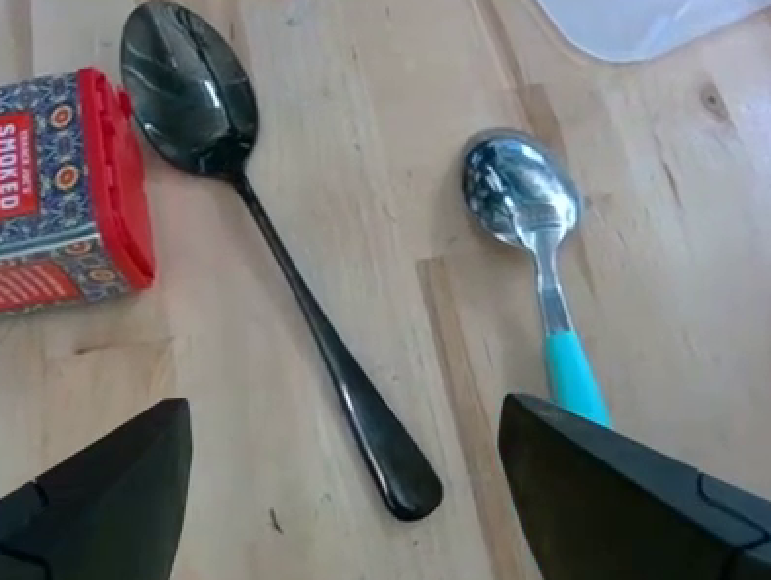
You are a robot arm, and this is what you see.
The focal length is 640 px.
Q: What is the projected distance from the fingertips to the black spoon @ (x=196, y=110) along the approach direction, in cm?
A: About 14.0 cm, forward only.
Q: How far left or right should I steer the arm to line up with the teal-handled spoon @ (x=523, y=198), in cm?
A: Maybe 6.7 cm right.
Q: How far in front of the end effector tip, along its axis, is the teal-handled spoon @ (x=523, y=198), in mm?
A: 126 mm from the fingertips.
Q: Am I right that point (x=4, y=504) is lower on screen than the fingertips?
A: Yes.
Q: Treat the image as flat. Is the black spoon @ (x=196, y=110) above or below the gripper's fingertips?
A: In the image, the black spoon @ (x=196, y=110) is above the gripper's fingertips.
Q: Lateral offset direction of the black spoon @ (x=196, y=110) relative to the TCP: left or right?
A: Hmm, left.
